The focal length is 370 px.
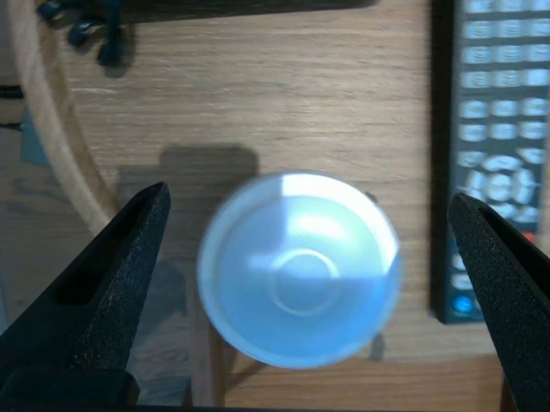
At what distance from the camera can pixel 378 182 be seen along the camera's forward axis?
0.20 m

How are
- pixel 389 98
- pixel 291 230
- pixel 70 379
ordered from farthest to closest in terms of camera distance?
pixel 389 98 → pixel 291 230 → pixel 70 379

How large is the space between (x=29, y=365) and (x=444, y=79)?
20.1cm

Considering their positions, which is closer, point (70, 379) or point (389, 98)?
point (70, 379)

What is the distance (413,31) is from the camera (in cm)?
18.7

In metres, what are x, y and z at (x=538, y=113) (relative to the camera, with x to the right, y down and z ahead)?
(0.123, -0.043, 0.172)

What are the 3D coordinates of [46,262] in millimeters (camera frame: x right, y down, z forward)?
(-537, 133, 882)

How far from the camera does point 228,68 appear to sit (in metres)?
0.19

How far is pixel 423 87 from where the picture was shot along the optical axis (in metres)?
0.19

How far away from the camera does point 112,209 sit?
19.1 cm

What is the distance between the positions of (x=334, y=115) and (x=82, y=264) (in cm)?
14.2

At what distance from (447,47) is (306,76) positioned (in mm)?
73

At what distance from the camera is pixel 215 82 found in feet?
0.62

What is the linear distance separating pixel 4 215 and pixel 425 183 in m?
0.98

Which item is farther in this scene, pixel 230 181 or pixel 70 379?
pixel 230 181

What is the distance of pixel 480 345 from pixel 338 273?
0.423 feet

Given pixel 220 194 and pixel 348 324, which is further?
pixel 220 194

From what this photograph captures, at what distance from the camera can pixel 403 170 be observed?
7.68 inches

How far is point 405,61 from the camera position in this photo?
0.19 meters

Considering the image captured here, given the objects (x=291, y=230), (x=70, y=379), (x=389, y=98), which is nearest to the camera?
(x=70, y=379)

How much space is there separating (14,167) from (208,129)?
88.2 centimetres

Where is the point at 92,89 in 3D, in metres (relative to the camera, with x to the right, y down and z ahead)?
(-0.091, -0.058, 0.188)

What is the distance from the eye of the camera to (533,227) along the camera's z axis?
0.18m
